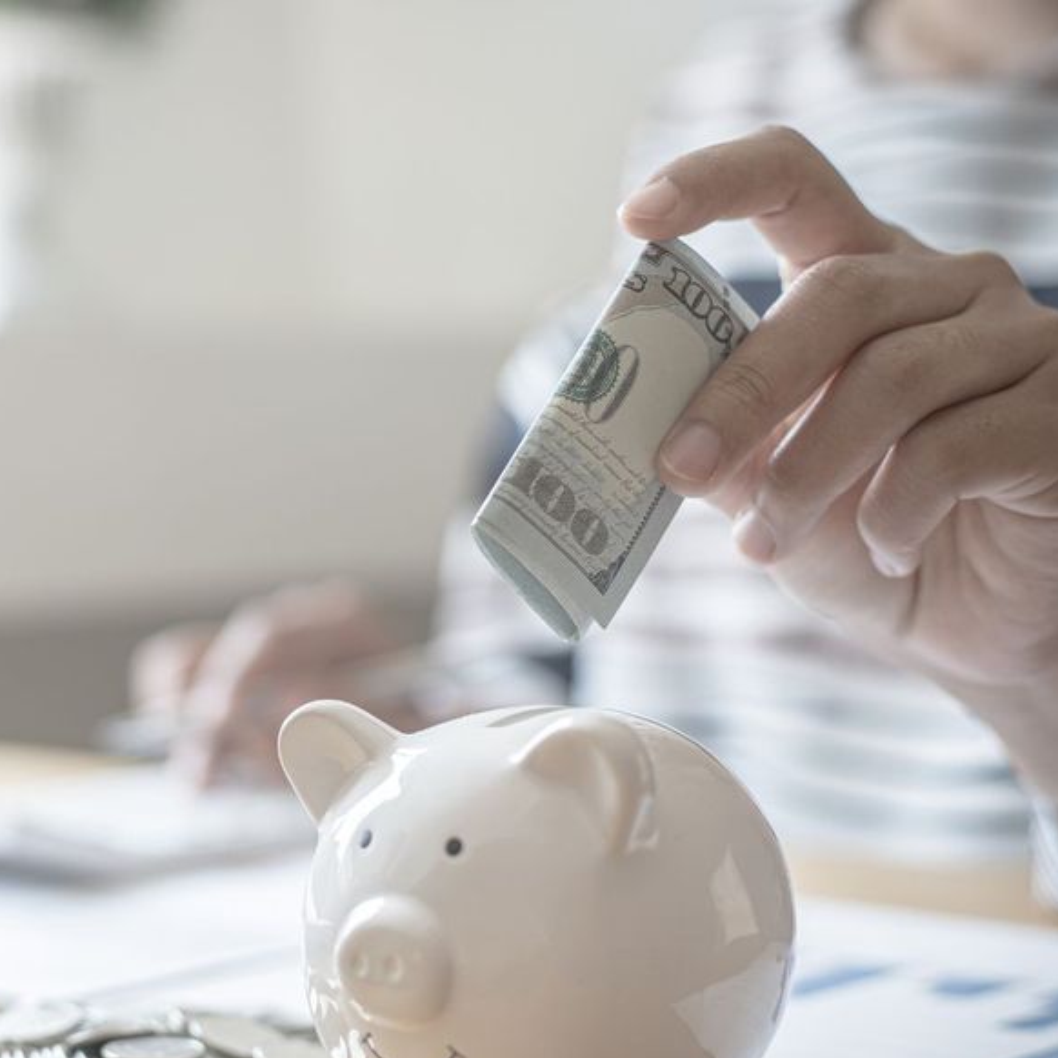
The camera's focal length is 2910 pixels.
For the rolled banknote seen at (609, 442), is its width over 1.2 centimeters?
yes

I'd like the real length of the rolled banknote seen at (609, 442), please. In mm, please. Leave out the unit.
68

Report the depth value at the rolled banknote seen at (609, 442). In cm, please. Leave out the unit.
50.9

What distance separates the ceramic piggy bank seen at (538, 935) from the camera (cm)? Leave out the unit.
46.7

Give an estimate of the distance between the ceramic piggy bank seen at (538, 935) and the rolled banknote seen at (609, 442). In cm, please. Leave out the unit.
9.3

